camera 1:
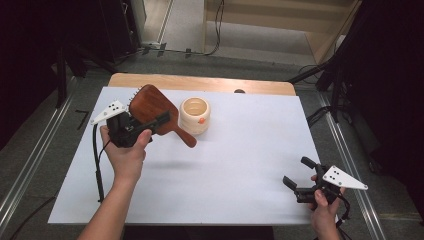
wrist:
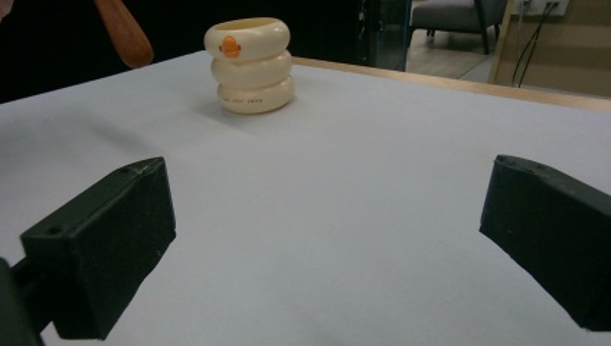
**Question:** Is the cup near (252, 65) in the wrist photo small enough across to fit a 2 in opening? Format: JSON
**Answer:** {"value": false}

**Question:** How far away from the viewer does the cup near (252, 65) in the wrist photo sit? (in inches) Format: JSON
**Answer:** {"value_in": 14.2}

